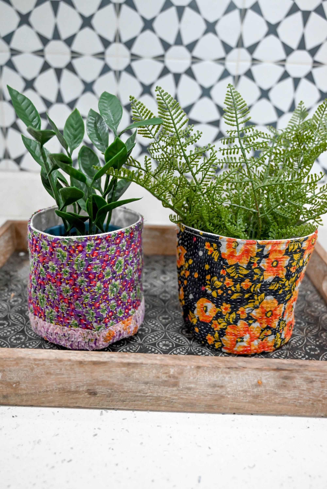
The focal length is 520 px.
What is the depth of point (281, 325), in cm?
63.3
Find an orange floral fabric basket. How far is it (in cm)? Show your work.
Location: (240, 289)
Endpoints: (178, 280), (296, 297)
Apparent span = sqrt((296 - 178)^2 + (297 - 280)^2) = 119 px
Actual span ≈ 14.1 cm
Depth = focal length * actual span / apparent span = 520 * 14.1 / 119 = 61.6 cm
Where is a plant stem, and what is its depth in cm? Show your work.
Location: (246, 164)
Endpoints: (230, 88), (260, 236)
Apparent span = sqrt((260 - 230)^2 + (236 - 88)^2) = 151 px
Actual span ≈ 16.9 cm
Depth = focal length * actual span / apparent span = 520 * 16.9 / 151 = 58.2 cm
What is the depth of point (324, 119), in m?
0.633
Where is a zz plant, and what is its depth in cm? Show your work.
Location: (88, 162)
Endpoints: (10, 87), (106, 231)
Apparent span = sqrt((106 - 10)^2 + (231 - 87)^2) = 173 px
Actual span ≈ 20.0 cm
Depth = focal length * actual span / apparent span = 520 * 20.0 / 173 = 60.1 cm
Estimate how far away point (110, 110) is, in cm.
60.2
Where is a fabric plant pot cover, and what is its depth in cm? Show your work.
Location: (85, 281)
Endpoints: (80, 349), (114, 209)
Apparent span = sqrt((114 - 80)^2 + (349 - 209)^2) = 144 px
Actual span ≈ 17.0 cm
Depth = focal length * actual span / apparent span = 520 * 17.0 / 144 = 61.4 cm
